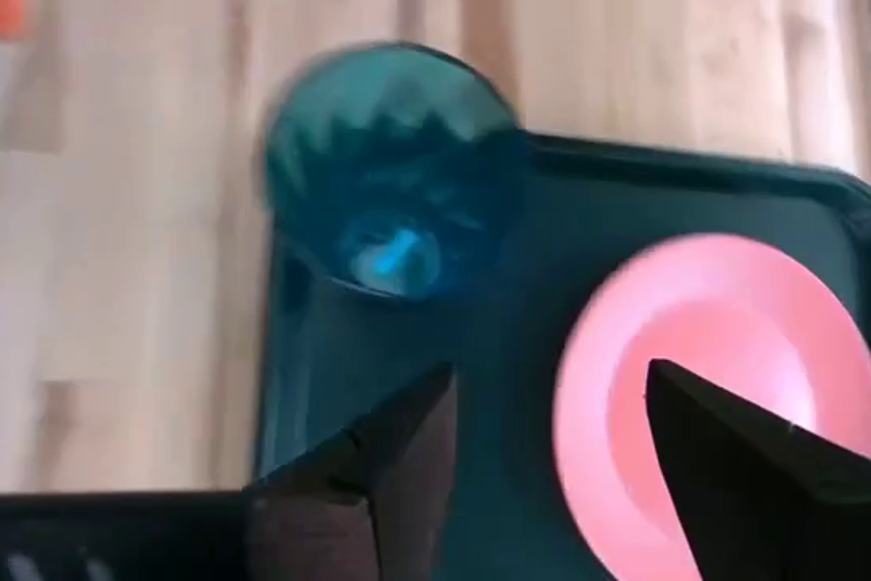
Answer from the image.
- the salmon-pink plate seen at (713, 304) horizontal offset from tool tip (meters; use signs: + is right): +0.131
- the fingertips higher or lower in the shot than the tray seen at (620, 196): lower
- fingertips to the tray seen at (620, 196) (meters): 0.280
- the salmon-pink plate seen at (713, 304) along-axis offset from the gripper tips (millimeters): 246
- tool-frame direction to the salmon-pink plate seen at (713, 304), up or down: down
